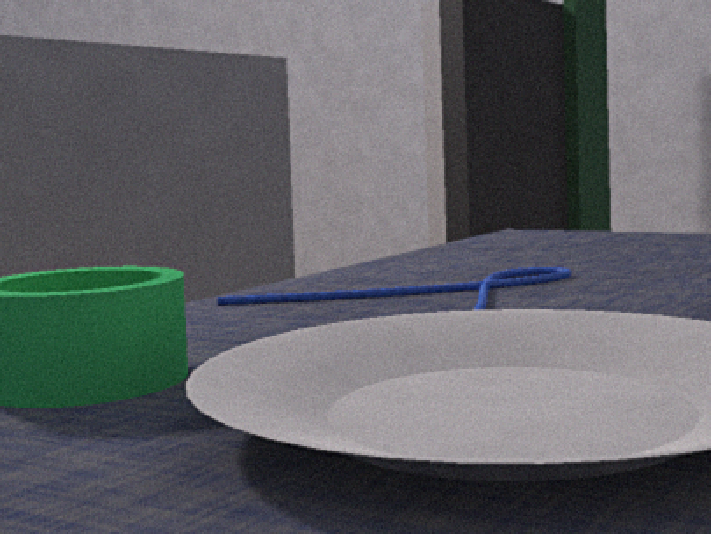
What is the depth value of the point at (348, 338), in centimetres? Use a full sentence. The point at (348, 338) has a depth from the camera of 48.9 centimeters.
Please report the distance between the lens and the plate located at (520, 390). Give it in centimetres. Use a full sentence. From where the picture was taken, the plate located at (520, 390) is about 42.9 centimeters away.
From the camera, how far is the point at (587, 167), in centimetres? Tell me briefly. The scene depth at the point at (587, 167) is 245.3 centimeters.
What's the distance to the point at (137, 173) from the camera position, in centimetres? Use a full sentence. As far as I can tell, the point at (137, 173) is 111.0 centimeters from the camera.
distance the point at (311, 348) and the plate located at (520, 390)
Give it in centimetres. Use a full sentence. The vector from the point at (311, 348) to the plate located at (520, 390) has a length of 9.8 centimeters.
